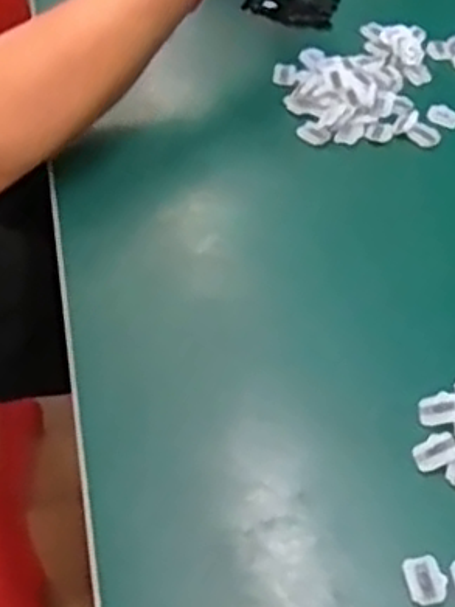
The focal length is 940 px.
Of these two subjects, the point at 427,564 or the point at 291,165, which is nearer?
the point at 427,564

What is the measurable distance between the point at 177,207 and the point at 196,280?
7.1cm

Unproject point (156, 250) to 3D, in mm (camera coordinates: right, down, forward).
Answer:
(-60, -45, 794)

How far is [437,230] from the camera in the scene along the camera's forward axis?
831 millimetres

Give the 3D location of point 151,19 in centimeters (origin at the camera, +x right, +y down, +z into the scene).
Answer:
(-4.8, -18.0, 59.2)

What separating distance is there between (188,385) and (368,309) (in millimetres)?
175

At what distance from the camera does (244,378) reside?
843mm

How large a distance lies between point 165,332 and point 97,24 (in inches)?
12.68

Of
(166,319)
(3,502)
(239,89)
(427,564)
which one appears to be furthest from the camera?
(3,502)

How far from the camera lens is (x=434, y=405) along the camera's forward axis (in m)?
0.477

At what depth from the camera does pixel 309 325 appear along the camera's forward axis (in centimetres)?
84.5

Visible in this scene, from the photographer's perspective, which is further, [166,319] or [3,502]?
[3,502]

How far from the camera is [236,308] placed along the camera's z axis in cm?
83.7

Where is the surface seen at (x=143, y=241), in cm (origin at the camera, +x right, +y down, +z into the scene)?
(-6.9, -5.2, 78.5)

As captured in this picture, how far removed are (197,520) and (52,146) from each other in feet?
1.270

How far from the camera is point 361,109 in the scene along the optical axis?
2.030 feet

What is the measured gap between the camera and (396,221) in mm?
836

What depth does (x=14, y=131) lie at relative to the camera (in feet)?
1.857

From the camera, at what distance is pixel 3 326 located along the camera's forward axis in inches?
31.80

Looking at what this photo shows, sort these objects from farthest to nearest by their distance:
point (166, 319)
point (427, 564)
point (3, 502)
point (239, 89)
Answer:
1. point (3, 502)
2. point (166, 319)
3. point (239, 89)
4. point (427, 564)

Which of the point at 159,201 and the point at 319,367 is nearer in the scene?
the point at 159,201

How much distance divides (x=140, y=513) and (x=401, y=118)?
41.9 centimetres

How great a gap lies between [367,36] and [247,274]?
235 millimetres
